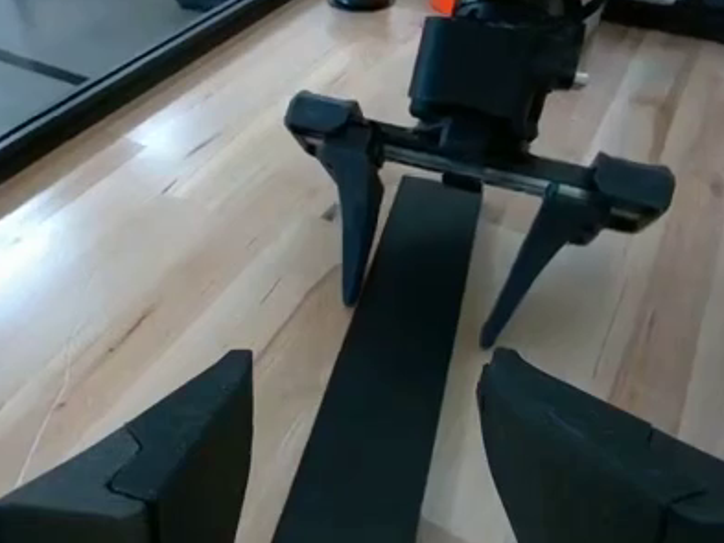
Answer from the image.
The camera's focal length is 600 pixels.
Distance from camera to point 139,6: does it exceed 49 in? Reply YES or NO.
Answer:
YES
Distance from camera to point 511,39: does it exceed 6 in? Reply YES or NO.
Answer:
YES
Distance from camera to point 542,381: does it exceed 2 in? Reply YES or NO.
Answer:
YES
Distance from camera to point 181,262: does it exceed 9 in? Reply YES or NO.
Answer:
YES
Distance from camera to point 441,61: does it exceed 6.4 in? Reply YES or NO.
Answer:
YES
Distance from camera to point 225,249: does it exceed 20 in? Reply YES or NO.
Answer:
NO
